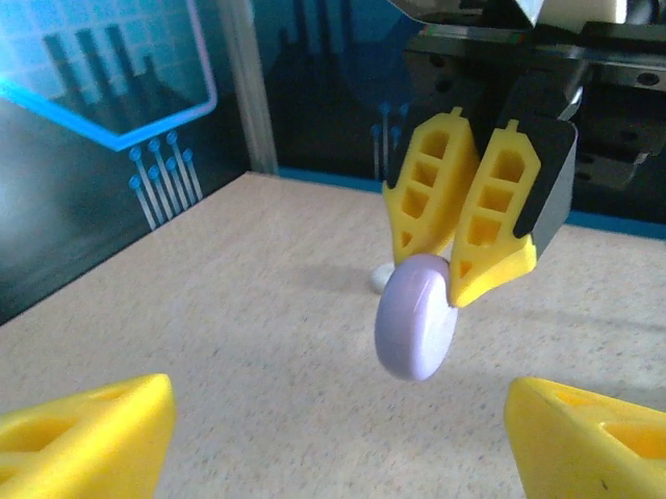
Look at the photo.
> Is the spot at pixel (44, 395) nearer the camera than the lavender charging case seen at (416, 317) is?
no
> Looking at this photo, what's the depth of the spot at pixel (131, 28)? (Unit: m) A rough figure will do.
about 0.58 meters
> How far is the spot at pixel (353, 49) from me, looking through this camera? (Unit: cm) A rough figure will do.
about 65 centimeters
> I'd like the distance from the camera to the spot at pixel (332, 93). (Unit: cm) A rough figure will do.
about 71 centimeters
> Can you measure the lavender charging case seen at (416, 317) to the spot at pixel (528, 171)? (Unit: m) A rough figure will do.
about 0.06 meters
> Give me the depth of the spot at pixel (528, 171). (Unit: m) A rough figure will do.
about 0.13 meters
